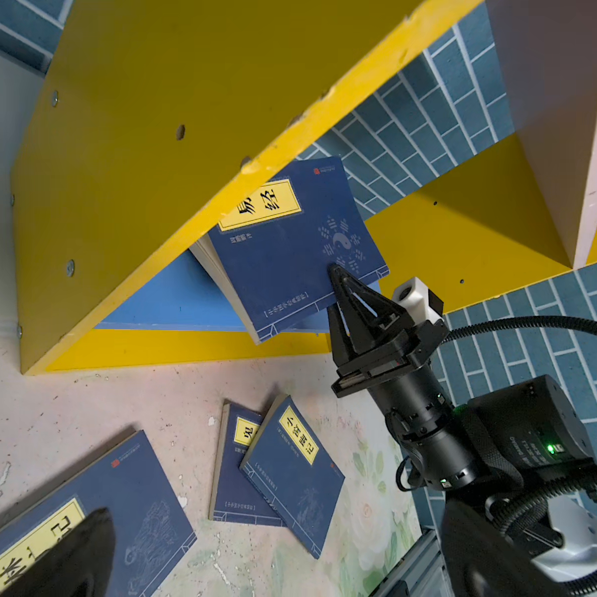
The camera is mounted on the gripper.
<question>left or right of the gripper, the emblem-marked navy book at (294, 229)?
1. left 2. right</question>
<answer>2. right</answer>
<question>the yellow label at (12, 562) less than 40 centimeters from the end effector fingertips
1. No 2. Yes</question>
<answer>2. Yes</answer>
